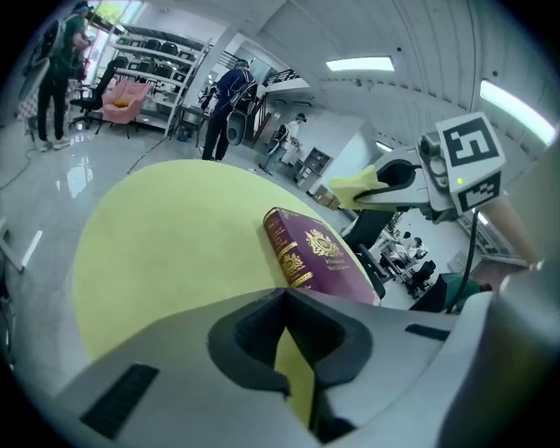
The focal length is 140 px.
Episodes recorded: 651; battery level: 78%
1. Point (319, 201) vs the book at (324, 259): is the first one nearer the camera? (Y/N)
N.
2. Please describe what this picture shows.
A wide-angle view from a gripper shows a dark red book with gold decoration on a yellowish-green round surface, with several people, shelves and chairs in a large bright room behind it.
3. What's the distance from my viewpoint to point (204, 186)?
Estimated at 0.8 feet.
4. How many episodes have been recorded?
651 episodes.
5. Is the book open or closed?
The book is closed.
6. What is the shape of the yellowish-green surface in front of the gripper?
Round.
